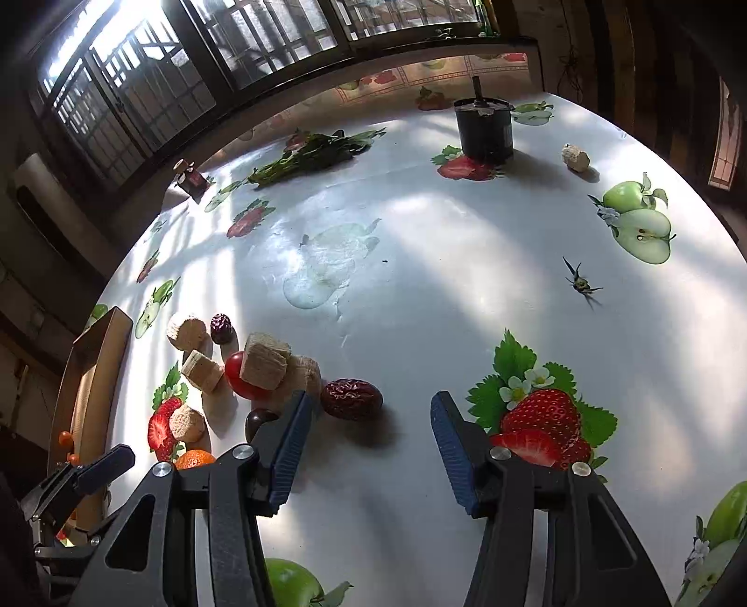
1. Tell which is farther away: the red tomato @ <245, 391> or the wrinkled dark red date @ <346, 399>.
The red tomato
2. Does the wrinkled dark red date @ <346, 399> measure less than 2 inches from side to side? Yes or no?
Yes
